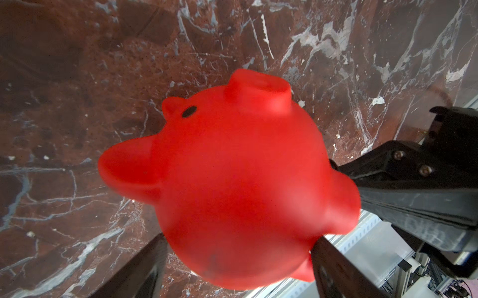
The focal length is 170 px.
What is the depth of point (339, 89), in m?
0.190
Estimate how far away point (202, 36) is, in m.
0.121
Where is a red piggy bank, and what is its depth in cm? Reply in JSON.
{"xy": [243, 187], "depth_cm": 6.8}
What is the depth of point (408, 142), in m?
0.135
